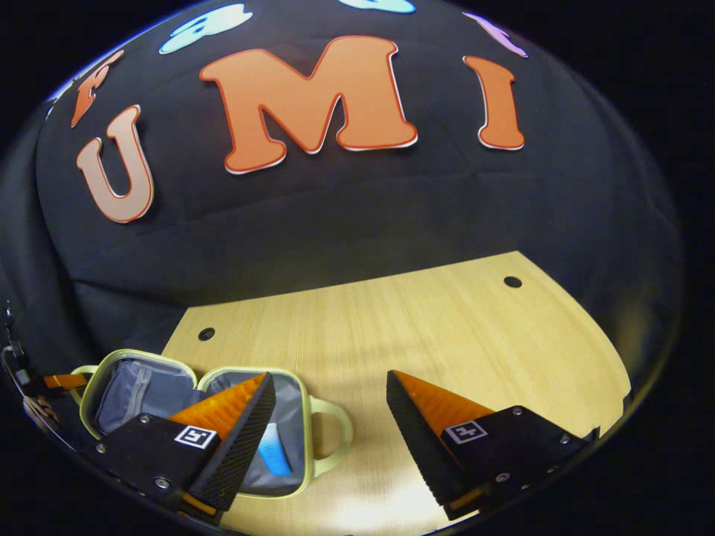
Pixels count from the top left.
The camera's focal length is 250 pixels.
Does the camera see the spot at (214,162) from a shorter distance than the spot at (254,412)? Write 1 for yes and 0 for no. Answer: 0
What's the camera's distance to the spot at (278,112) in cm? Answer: 32.4 cm
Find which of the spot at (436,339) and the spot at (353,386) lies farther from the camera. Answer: the spot at (436,339)
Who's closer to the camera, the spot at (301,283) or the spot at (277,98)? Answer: the spot at (277,98)
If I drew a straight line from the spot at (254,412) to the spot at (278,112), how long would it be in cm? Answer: 47.1 cm
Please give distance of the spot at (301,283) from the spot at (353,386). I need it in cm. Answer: 34.0 cm
